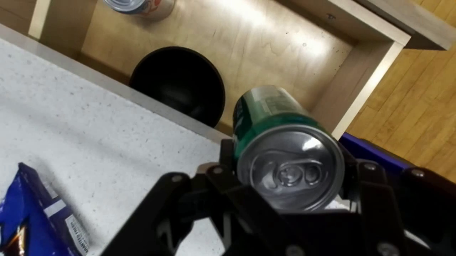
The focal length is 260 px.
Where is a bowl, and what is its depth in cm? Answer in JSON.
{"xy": [178, 83], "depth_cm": 35.2}
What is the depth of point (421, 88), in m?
1.07
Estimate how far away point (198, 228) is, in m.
0.29
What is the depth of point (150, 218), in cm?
9.2
